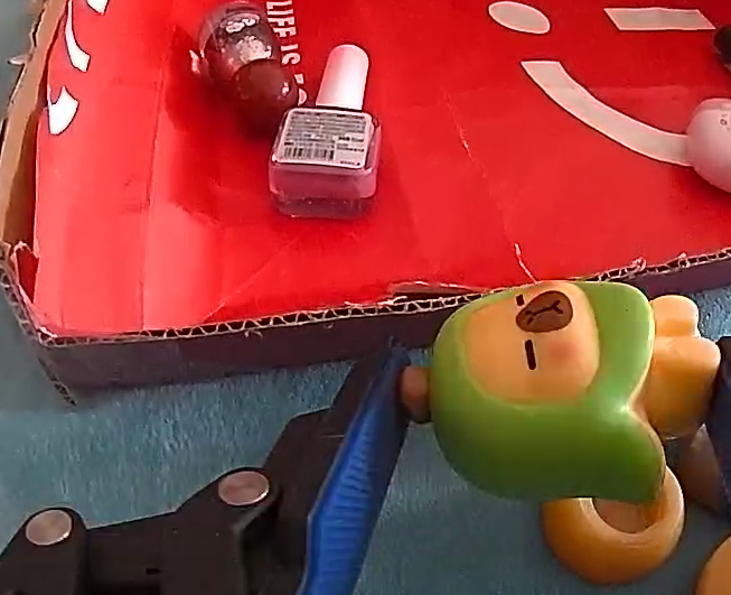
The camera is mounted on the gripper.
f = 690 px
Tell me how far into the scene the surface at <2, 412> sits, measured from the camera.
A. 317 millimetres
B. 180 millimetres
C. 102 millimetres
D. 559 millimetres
B
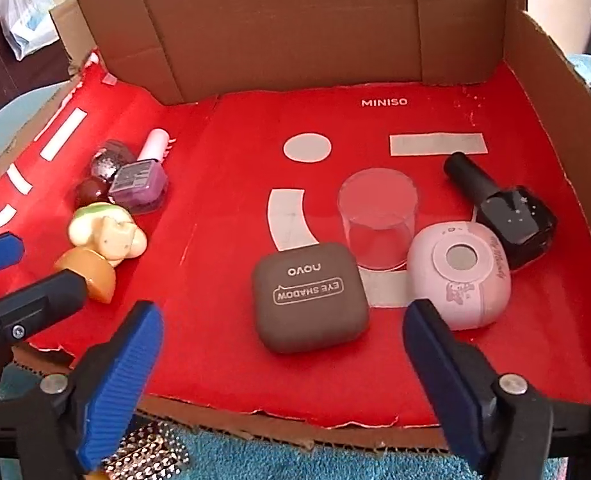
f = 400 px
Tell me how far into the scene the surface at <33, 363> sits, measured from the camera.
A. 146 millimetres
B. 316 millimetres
A
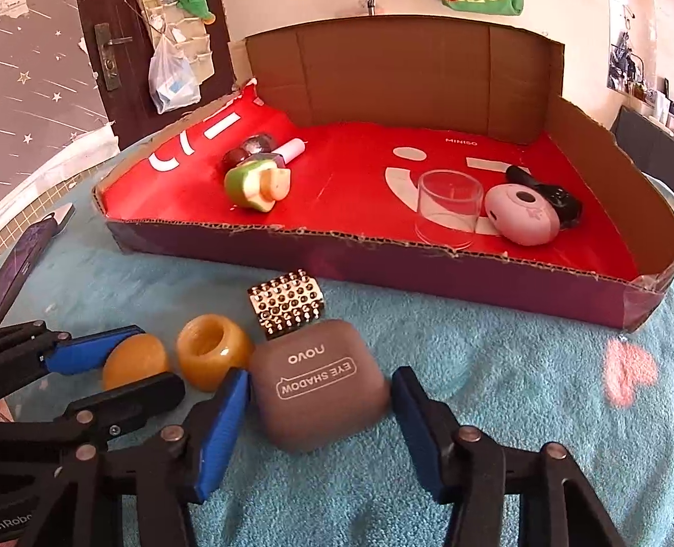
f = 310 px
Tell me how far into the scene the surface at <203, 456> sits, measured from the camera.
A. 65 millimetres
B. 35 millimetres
A
